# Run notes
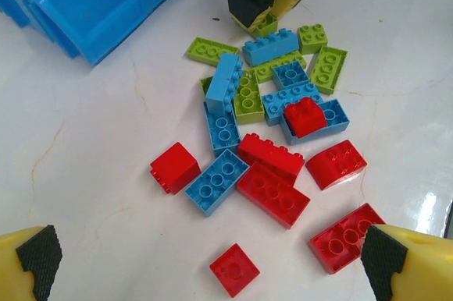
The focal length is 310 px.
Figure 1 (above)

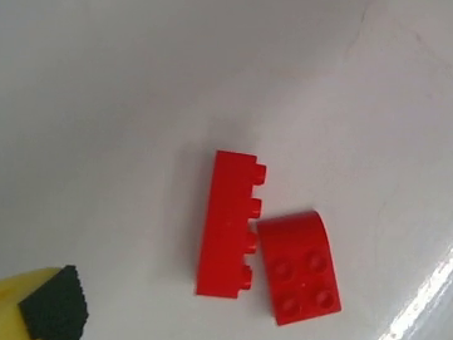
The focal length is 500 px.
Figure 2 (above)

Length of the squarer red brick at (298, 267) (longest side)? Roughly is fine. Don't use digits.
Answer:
Two inches.
